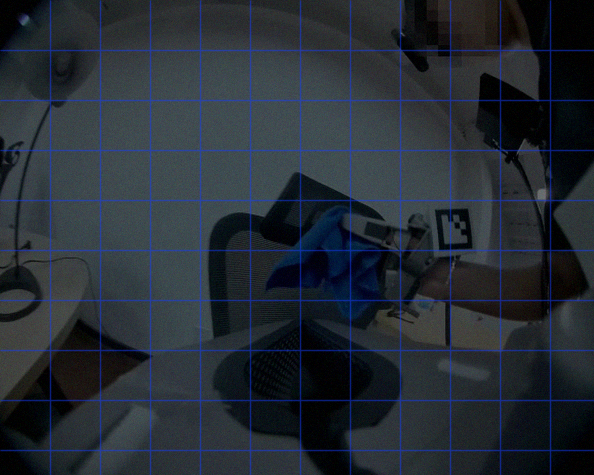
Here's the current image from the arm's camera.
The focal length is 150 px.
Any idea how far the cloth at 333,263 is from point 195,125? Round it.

33 in.

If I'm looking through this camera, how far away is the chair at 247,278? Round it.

13 in.

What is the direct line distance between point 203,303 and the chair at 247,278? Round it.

18 in.

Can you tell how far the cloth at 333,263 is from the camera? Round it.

9 in.

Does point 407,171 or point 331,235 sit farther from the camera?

Point 407,171.

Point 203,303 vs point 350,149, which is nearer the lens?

Point 203,303.

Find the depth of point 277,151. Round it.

26 in.

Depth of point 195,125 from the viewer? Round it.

22 in.

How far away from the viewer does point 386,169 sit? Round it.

32 in.

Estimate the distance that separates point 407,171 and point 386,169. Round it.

8 in.

